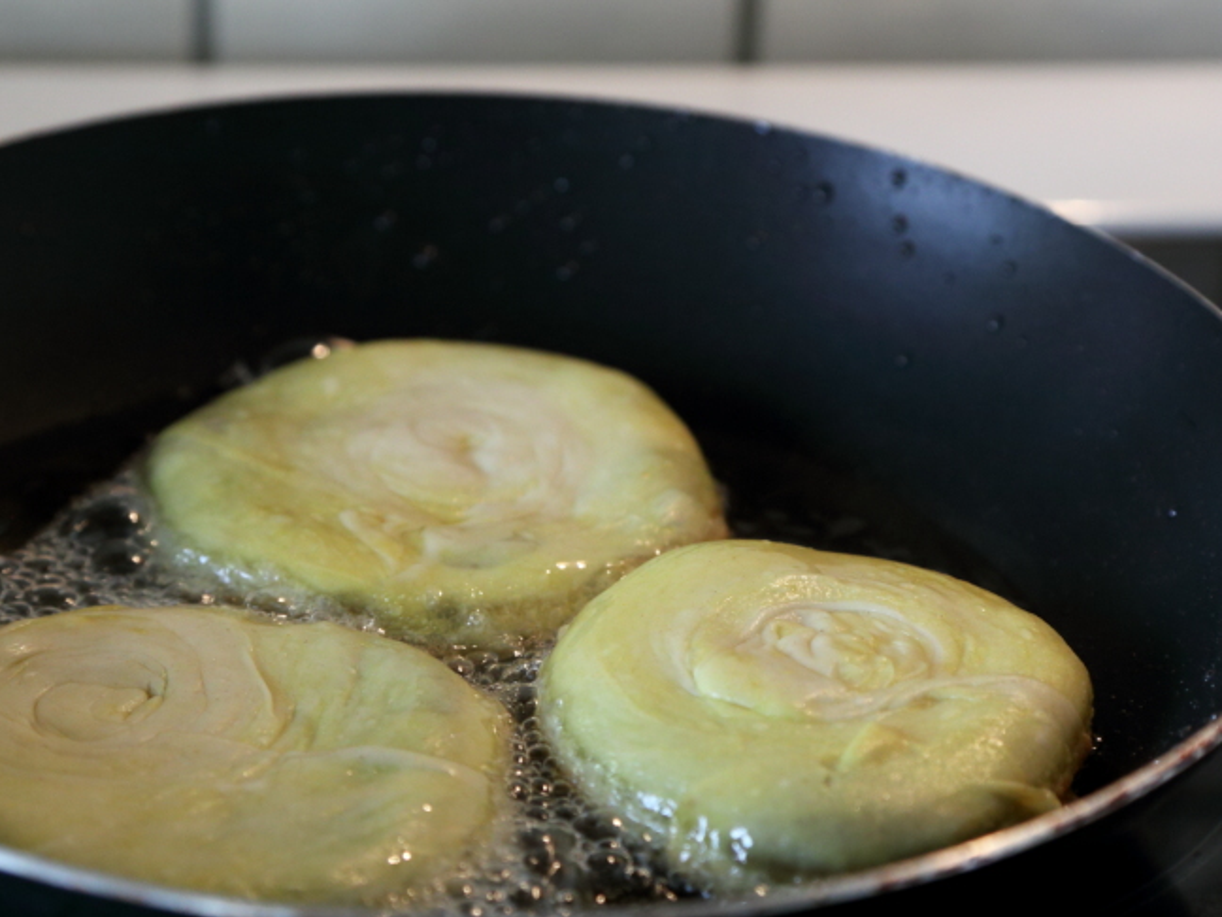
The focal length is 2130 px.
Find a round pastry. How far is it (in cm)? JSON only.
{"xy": [200, 753], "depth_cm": 35.8}
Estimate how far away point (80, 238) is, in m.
0.474
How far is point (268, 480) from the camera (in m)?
0.429
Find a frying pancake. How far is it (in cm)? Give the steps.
Pixel: (436, 487)
Edges: (148, 476), (713, 487)
Size in pixels = sqrt((713 - 148)^2 + (487 - 476)^2) = 565 px
Physical size: about 11.5 cm
Depth = focal length * physical size / size in pixels = 2130 * 11.5 / 565 = 43.4 cm
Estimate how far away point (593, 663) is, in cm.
37.6
